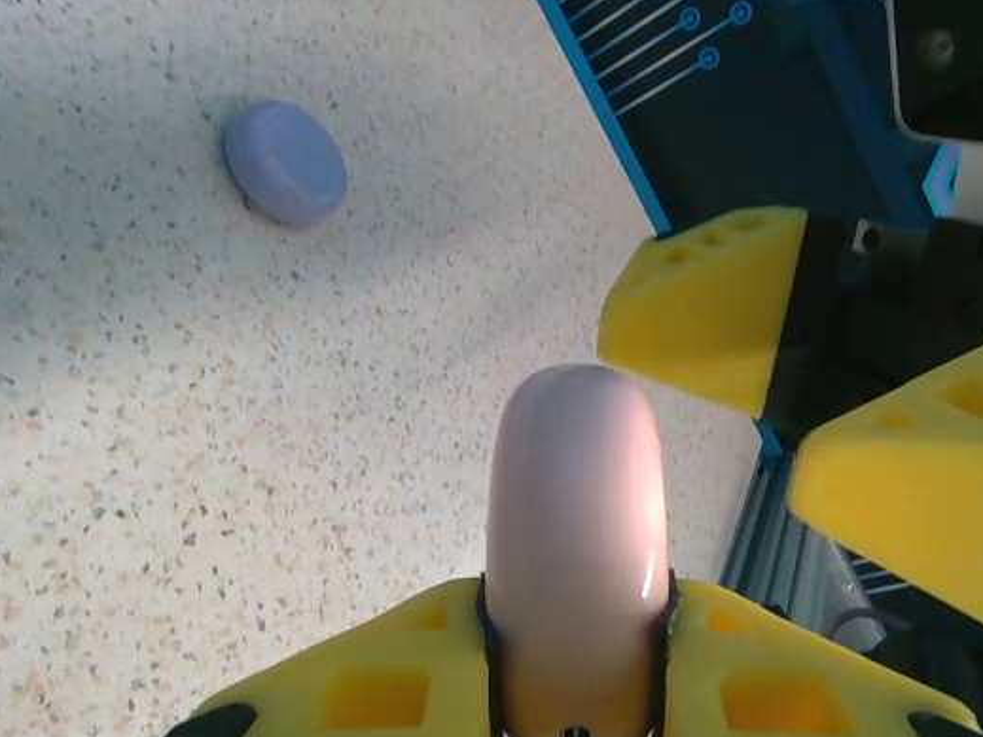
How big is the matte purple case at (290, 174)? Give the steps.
True size ≈ 4.9 cm
Opposite edges: (251, 105), (318, 222)
Size in the image = √((318 - 251)² + (222 - 105)²) = 135 px
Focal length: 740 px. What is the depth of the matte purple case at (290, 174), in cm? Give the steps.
Depth = focal length × true size / size in the image = 740 × 4.9 / 135 = 26.9 cm
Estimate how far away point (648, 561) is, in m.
0.076
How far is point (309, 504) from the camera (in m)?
0.256
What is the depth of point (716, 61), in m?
0.628
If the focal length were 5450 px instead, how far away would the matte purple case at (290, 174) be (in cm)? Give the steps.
Depth = focal length × true size / size in the image = 5450 × 4.9 / 135 = 197.8 cm
